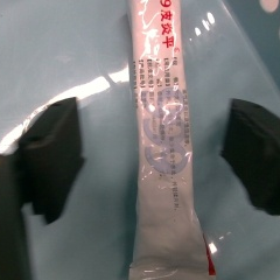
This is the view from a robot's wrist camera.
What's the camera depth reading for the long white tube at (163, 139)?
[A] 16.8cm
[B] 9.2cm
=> B
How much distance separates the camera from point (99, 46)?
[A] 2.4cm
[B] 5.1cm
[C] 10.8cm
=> C
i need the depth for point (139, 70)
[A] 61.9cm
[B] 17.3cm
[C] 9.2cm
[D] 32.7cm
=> C
